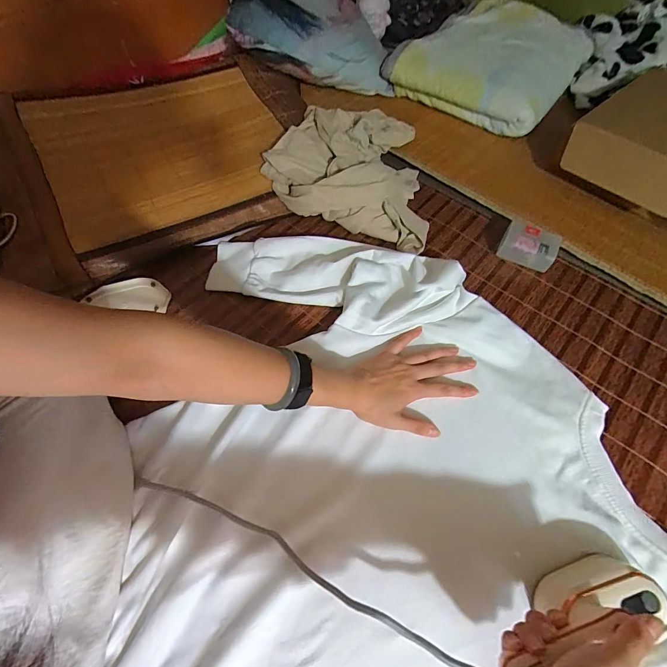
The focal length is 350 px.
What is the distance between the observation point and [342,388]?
0.430 m

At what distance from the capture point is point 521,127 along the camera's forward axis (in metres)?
0.689

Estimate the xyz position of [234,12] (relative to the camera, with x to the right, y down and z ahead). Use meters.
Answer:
(-0.180, -0.582, 0.640)

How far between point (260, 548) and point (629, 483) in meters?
0.447

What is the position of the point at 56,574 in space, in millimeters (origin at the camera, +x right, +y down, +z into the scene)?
(-273, 237, 340)

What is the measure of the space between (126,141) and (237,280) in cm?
36.0

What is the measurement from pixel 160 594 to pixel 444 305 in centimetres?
49.6

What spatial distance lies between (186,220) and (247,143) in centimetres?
20.5

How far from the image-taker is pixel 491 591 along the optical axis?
37.3cm

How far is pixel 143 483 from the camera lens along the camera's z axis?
1.310 ft

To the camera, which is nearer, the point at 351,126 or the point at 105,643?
the point at 105,643

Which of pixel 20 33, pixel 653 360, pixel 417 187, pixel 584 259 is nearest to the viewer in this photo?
pixel 653 360

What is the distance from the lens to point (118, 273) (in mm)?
550

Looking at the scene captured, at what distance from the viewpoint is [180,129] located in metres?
0.650

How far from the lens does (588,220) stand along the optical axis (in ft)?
2.027

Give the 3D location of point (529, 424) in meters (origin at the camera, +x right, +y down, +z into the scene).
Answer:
(0.256, 0.119, 0.459)

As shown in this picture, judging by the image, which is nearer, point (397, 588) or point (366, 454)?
point (397, 588)

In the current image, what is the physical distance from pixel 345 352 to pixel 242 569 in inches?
11.23

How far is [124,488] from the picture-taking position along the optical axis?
0.408 m

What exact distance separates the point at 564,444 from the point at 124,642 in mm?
532

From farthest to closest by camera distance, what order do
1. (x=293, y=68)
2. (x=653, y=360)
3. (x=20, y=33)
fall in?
(x=20, y=33) > (x=293, y=68) > (x=653, y=360)

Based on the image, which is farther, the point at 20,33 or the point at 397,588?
the point at 20,33

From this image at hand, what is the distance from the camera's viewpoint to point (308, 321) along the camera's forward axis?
1.769 feet
